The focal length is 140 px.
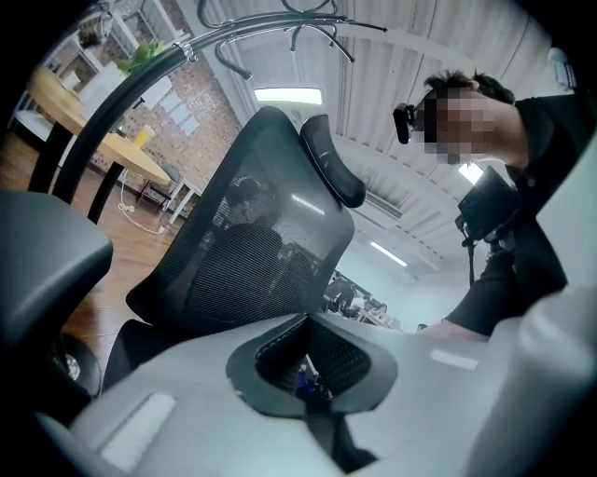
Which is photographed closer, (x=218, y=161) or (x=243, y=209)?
(x=243, y=209)

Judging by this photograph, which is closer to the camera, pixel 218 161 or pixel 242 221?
pixel 242 221

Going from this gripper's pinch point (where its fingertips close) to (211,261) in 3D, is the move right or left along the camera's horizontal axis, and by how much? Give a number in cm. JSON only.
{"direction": "left", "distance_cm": 16.1}

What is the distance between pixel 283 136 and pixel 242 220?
8.68 inches

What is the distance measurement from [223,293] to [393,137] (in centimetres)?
246.7

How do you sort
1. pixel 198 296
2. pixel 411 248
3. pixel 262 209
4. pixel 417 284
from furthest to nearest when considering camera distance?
pixel 417 284 > pixel 411 248 > pixel 262 209 > pixel 198 296

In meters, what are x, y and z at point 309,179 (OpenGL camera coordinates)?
(0.019, 0.167, -0.366)

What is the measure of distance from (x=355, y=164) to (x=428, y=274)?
370.0cm

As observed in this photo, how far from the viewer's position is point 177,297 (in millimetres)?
176

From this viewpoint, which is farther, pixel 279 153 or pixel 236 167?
pixel 279 153

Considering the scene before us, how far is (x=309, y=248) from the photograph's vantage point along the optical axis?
384mm

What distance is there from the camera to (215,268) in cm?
21.8

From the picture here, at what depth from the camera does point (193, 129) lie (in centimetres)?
175.3

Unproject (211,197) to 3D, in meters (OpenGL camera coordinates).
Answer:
(-0.150, 0.070, -0.203)

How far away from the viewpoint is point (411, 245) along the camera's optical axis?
9.826 ft

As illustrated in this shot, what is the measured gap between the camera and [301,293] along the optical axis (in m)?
0.376

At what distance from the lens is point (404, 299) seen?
3684mm

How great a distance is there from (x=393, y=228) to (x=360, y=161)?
2.020 meters

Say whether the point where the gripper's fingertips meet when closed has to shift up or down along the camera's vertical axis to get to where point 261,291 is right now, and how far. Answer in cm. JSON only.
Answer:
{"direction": "down", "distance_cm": 5.6}

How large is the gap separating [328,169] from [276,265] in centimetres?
34.1

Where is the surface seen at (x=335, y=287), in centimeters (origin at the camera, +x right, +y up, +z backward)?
(48.2, -68.8, -196.8)

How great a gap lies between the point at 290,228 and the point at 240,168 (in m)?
0.171

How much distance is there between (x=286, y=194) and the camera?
1.035 feet

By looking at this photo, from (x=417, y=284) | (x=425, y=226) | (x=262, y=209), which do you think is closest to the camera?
(x=262, y=209)

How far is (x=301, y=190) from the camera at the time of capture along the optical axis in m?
0.349

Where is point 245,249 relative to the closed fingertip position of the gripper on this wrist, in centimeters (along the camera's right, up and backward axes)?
(-11.5, 3.7, -14.6)

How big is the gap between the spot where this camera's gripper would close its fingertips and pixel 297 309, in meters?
0.294
